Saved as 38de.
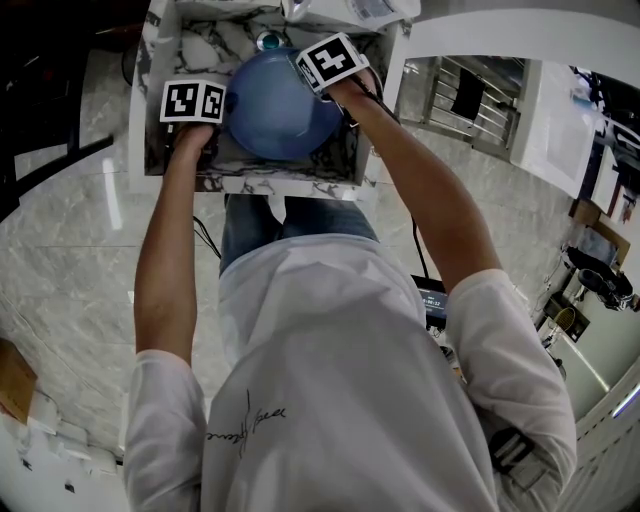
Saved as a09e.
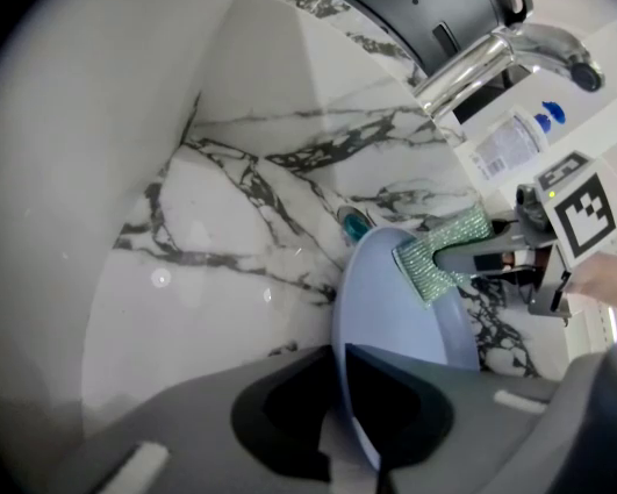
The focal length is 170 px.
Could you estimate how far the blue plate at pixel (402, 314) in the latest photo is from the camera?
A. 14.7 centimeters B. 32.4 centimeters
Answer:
A
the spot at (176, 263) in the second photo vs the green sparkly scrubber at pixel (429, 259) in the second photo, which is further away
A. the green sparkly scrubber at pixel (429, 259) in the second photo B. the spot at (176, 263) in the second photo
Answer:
A
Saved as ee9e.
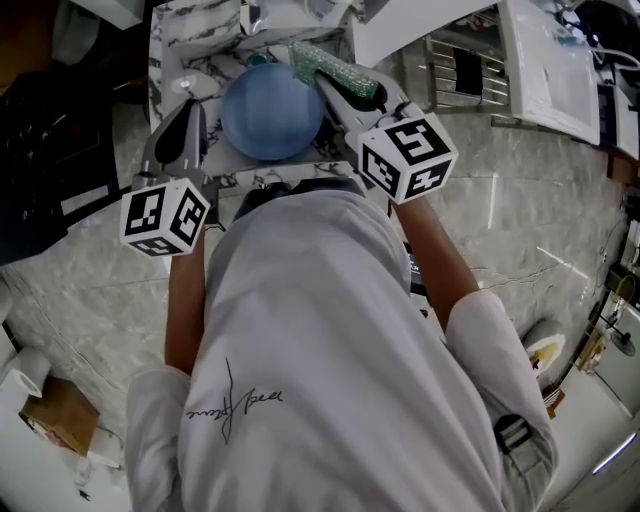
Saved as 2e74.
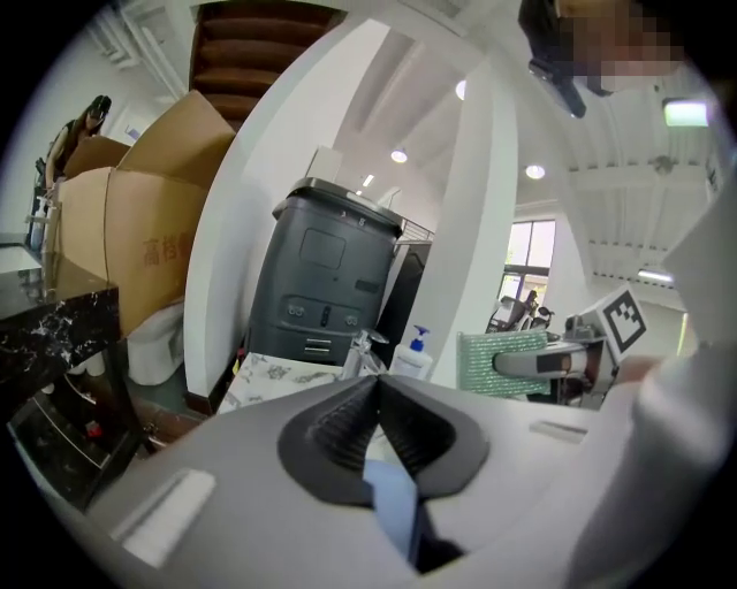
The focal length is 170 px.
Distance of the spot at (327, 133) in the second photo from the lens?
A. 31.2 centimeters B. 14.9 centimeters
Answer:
B
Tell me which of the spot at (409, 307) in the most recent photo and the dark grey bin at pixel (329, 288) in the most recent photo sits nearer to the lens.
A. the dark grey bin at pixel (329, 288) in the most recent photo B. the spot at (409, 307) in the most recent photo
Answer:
A
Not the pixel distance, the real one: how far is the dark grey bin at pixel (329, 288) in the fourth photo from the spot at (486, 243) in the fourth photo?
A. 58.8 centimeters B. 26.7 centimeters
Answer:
A
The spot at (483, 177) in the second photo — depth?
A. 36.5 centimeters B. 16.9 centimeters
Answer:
B
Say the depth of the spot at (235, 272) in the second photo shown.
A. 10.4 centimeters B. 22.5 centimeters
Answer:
A
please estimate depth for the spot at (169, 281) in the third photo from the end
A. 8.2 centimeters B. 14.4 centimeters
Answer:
A
